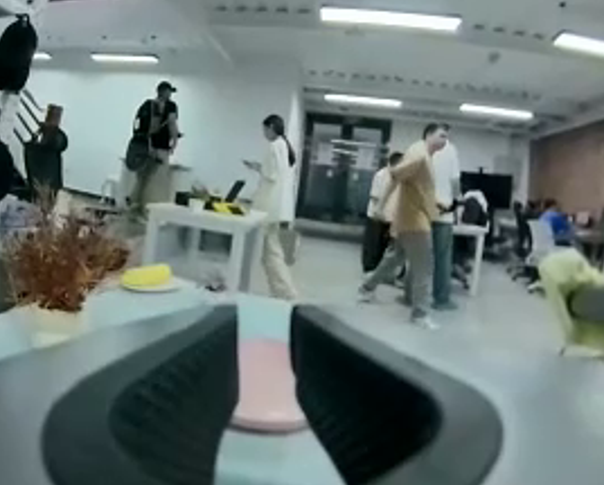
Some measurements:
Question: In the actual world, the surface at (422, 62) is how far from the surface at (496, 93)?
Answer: 1.53 m

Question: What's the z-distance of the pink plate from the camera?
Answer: 0.51 m

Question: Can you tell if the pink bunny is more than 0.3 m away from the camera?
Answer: pink bunny not visible

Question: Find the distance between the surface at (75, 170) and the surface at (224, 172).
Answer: 2.37 m

